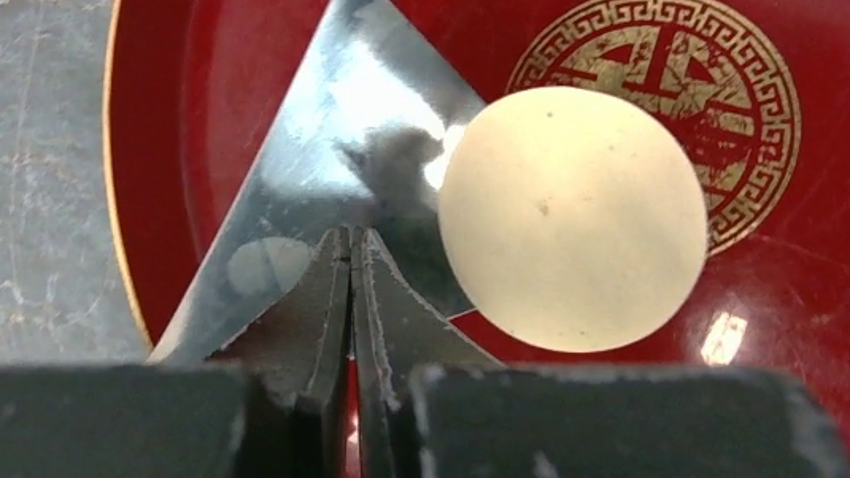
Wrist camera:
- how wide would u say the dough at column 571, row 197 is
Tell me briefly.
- About 51 mm.
